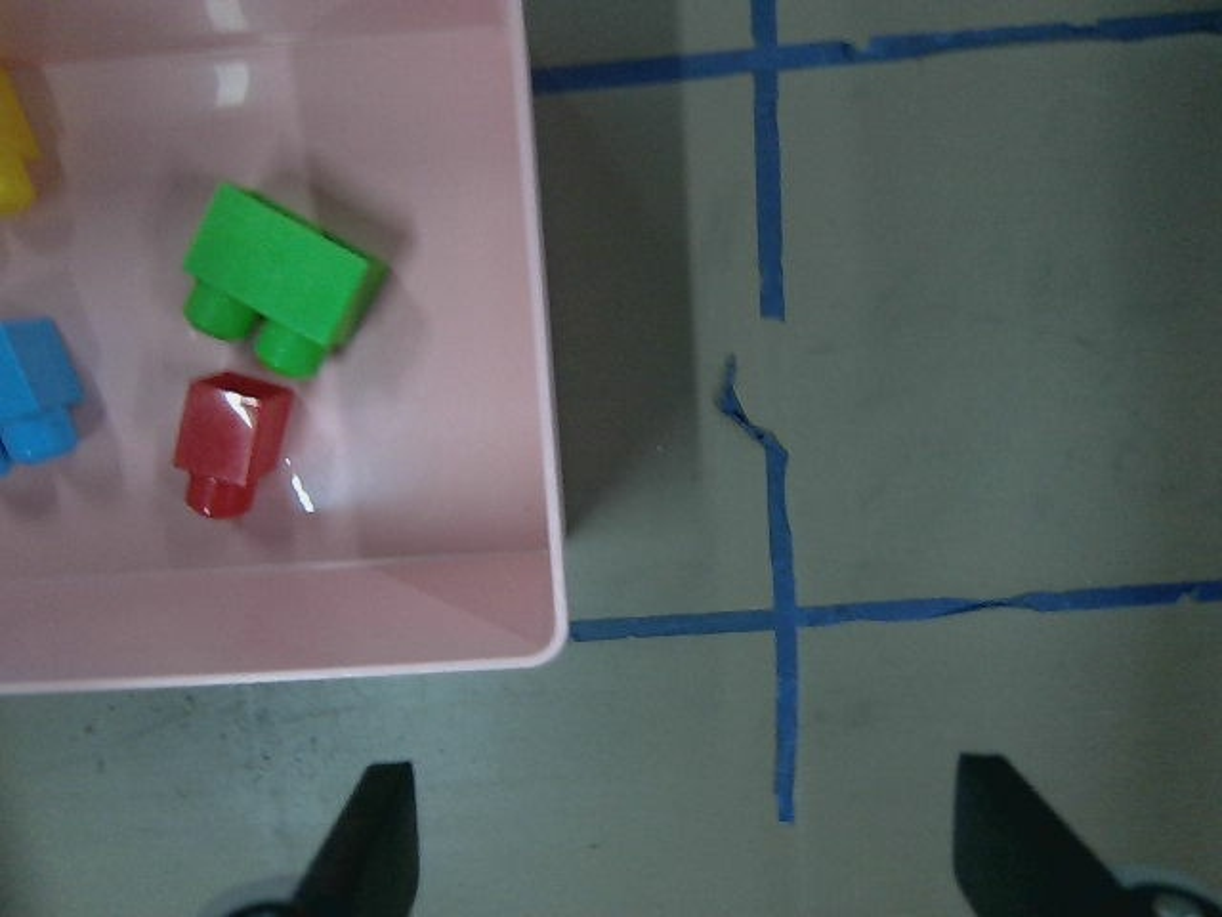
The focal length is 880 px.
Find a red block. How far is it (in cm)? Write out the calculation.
Location: (235, 415)
Edge pixels: (210, 517), (244, 378)
Span in pixels = √((244 − 210)² + (517 − 378)²) = 143 px
Physical span ≈ 5.9 cm
Depth = focal length × physical span ÷ span in pixels = 880 × 5.9 ÷ 143 = 36.3 cm
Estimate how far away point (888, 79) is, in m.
0.354
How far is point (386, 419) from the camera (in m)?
0.383
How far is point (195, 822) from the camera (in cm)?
42.5
